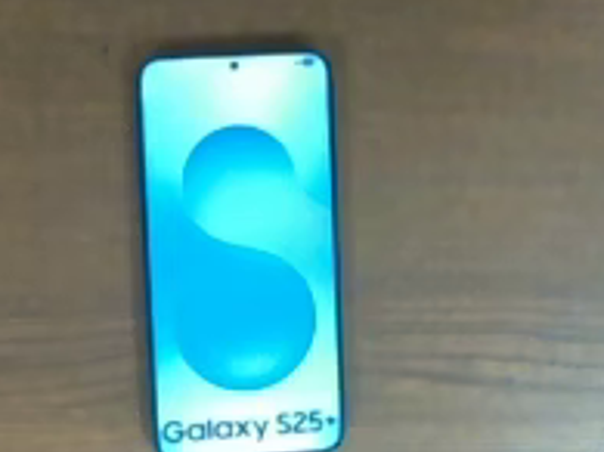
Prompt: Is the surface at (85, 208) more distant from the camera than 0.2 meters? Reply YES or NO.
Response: YES

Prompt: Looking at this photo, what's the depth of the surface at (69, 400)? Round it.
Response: 0.39 meters

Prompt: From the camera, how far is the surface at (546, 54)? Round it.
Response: 0.42 meters

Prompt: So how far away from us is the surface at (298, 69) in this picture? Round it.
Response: 0.39 meters

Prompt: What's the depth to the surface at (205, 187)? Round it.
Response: 0.38 meters

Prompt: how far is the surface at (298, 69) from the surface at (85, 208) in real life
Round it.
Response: 0.10 meters

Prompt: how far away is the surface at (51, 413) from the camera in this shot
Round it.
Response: 0.39 meters

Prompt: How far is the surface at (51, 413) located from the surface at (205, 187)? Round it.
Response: 0.11 meters

